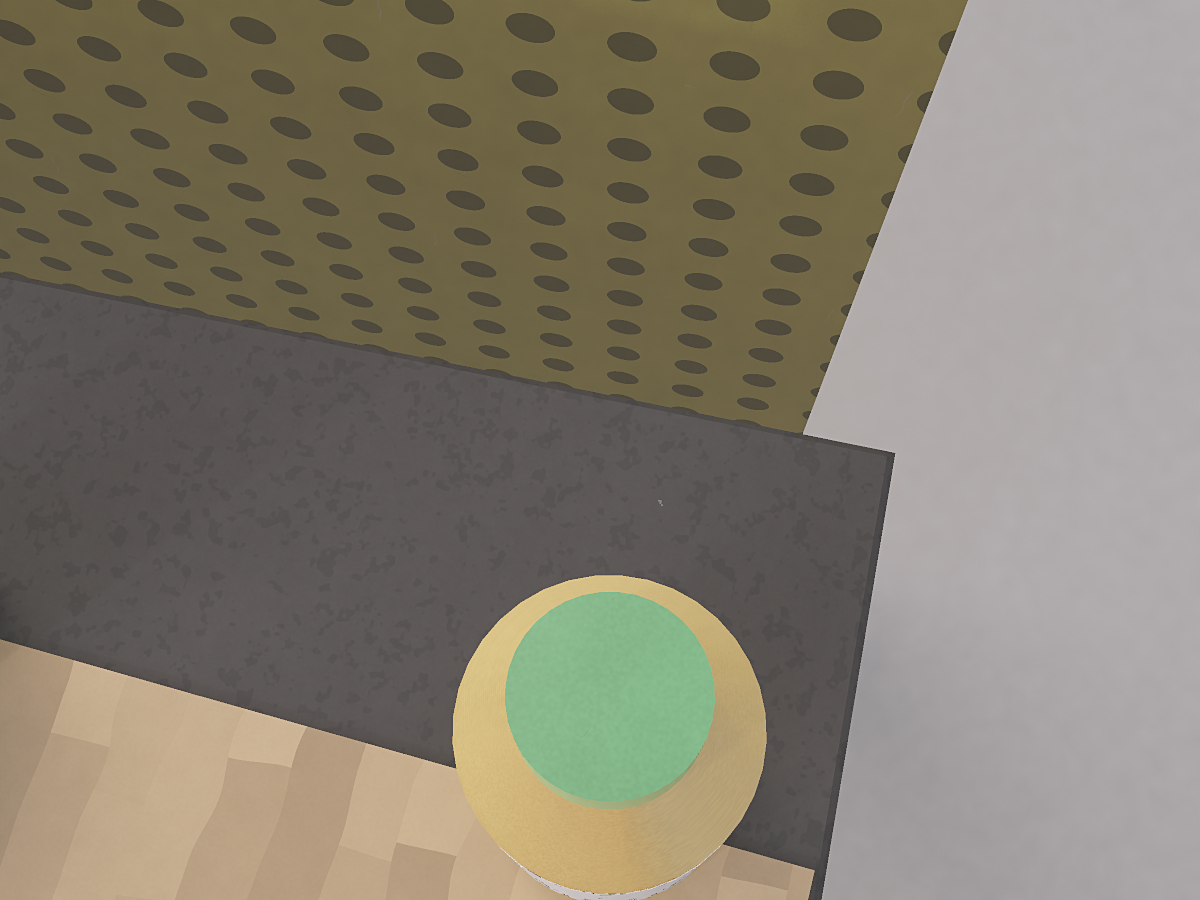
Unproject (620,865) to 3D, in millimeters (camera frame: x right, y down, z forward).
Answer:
(3, 65, 241)

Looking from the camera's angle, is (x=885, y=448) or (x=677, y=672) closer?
(x=677, y=672)

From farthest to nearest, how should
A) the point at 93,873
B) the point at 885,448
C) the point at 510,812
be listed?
the point at 885,448 → the point at 93,873 → the point at 510,812

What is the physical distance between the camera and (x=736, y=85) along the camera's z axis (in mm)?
571

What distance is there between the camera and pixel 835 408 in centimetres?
122.8

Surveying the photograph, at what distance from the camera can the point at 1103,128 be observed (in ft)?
4.280

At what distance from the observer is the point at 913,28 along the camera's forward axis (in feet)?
1.689

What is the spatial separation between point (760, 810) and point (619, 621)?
124 mm

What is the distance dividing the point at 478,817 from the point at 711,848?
38 millimetres

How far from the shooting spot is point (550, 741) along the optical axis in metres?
0.218

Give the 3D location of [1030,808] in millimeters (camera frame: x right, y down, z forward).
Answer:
(316, 263, 1132)

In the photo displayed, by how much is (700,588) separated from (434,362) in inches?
3.25

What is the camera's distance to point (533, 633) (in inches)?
8.77

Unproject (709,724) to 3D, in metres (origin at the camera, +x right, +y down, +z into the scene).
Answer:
(0.016, 0.039, 0.219)

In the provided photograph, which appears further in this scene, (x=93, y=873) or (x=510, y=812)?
(x=93, y=873)

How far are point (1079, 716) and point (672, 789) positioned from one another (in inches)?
39.19

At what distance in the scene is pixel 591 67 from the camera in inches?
22.85

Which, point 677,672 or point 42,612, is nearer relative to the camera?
point 677,672

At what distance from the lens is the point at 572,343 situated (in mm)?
853

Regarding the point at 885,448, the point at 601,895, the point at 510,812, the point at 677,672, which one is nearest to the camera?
the point at 677,672

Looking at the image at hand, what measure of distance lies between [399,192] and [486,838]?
0.446 meters

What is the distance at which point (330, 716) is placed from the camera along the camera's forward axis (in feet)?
1.108

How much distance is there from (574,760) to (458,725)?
0.132ft
